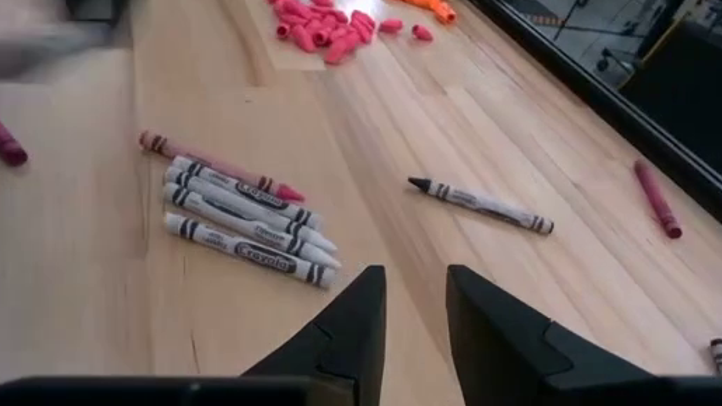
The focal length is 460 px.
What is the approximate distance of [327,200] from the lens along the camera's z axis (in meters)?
0.247

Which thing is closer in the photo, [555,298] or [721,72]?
[555,298]

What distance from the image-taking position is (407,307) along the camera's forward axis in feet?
0.682

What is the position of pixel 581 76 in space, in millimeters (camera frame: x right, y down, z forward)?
(216, -125, 434)

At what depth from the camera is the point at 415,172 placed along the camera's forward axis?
0.286 metres

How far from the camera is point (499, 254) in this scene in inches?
9.79

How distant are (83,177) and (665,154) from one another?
1.349 feet

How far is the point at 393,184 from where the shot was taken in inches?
10.71

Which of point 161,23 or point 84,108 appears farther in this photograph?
point 161,23

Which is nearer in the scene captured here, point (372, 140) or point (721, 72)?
point (372, 140)

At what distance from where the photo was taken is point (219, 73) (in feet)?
1.036

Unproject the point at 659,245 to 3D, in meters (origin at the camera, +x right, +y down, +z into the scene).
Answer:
(0.199, 0.028, 0.292)

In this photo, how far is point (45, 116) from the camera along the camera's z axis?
24.4 cm

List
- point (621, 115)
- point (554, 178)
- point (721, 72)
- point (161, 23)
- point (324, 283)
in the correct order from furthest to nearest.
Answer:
point (721, 72) → point (621, 115) → point (161, 23) → point (554, 178) → point (324, 283)

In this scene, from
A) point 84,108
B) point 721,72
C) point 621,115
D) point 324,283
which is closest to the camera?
point 324,283

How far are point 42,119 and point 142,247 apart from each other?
105mm

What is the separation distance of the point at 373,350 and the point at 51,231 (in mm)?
176

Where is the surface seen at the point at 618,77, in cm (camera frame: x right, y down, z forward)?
(160.3, -77.9, 273.3)

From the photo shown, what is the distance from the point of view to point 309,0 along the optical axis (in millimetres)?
447

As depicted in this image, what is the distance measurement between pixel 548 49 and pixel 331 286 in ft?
1.281

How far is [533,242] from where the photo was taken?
0.862 feet

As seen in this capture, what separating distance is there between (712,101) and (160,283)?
8.169 ft

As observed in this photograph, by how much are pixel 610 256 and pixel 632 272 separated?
0.049 feet
